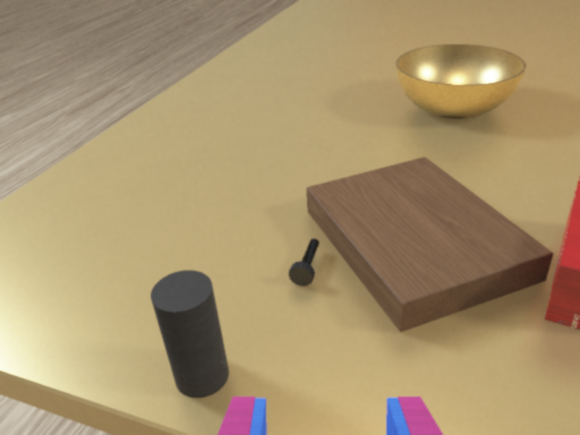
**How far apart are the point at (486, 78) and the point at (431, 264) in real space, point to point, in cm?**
38.6 centimetres

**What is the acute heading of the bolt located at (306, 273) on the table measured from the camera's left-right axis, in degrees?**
74°

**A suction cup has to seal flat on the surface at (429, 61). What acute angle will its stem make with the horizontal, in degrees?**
20°

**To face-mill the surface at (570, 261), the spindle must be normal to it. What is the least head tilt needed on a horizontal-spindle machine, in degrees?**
89°

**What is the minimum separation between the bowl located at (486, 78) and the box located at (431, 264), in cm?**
11.2 centimetres

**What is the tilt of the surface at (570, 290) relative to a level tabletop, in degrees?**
90°

